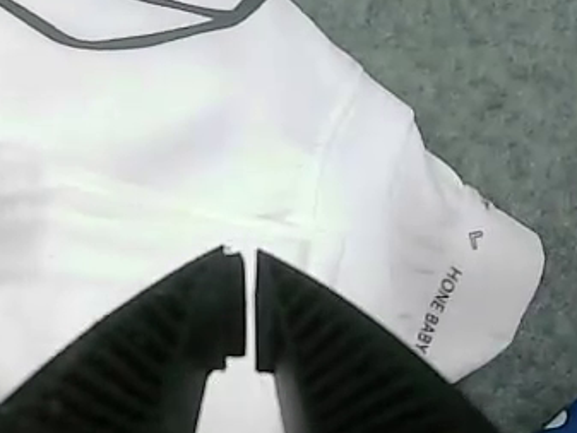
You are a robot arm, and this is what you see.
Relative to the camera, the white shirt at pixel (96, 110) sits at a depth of 209 mm.
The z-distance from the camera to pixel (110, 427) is 94 mm.
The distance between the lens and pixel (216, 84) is 217 mm.
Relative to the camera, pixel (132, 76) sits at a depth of 212 mm.
